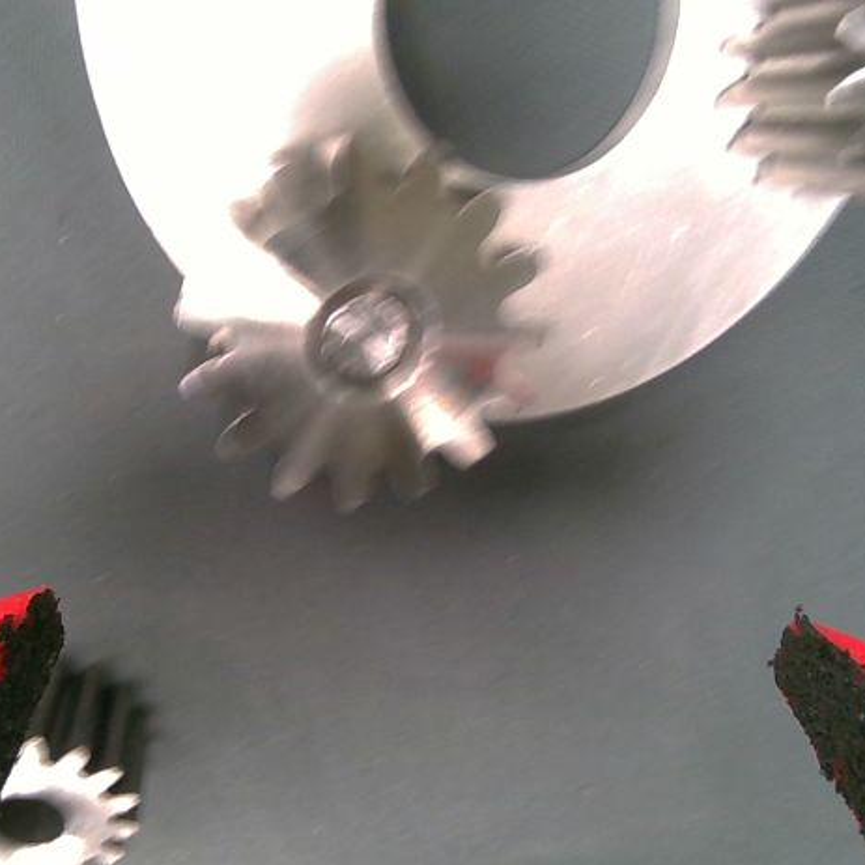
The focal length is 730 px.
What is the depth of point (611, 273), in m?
0.14
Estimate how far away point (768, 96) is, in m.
0.12
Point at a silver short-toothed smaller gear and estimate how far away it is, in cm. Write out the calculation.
Position in the image: (380, 383)
Endpoints: (329, 473), (423, 158)
Span in pixels = sqrt((423 - 329)^2 + (473 - 158)^2) = 329 px
Real span: about 4.4 cm
Depth = focal length * real span / span in pixels = 730 * 4.4 / 329 = 9.8 cm
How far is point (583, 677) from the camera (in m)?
0.19
